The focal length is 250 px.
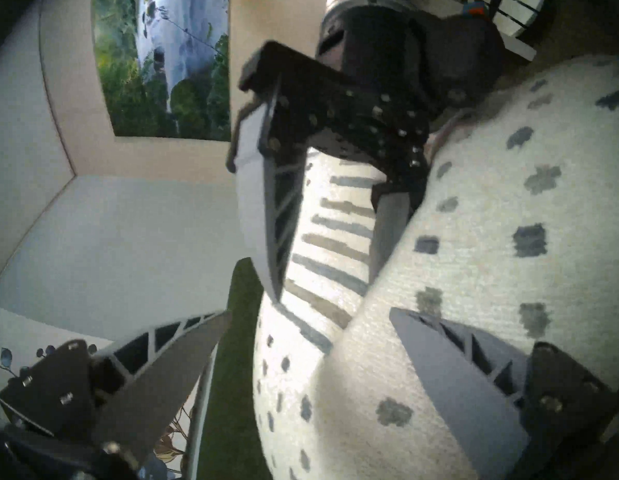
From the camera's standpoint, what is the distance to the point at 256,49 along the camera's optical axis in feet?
3.96

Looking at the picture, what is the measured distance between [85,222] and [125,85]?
2.830 feet

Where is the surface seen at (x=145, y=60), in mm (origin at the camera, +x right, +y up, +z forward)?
(-906, 996, 1179)

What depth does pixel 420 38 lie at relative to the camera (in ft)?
0.38

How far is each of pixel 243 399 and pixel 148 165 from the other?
67.71 inches

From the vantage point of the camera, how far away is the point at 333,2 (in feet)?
0.48

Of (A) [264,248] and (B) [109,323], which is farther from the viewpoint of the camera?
(B) [109,323]

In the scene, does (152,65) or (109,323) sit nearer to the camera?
(109,323)

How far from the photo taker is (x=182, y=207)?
1578mm

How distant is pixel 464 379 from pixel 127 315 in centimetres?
132.0

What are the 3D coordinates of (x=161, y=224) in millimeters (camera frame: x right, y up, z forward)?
(-883, 94, 1443)

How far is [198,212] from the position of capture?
156.0cm

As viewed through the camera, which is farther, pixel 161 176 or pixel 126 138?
pixel 161 176

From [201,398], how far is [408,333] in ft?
3.42

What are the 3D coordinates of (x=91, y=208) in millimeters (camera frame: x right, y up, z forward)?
(-1419, 210, 1450)

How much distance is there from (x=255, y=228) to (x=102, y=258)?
1.55m

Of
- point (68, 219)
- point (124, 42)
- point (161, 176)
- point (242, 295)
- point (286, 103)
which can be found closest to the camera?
point (286, 103)

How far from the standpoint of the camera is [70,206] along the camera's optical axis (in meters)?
1.43

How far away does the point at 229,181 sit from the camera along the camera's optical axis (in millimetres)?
1774

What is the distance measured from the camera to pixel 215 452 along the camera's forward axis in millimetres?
495

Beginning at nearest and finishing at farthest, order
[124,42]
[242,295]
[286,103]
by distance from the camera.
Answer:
[286,103], [242,295], [124,42]

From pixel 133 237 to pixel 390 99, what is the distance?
63.36 inches

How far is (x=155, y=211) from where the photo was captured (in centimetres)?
151.8
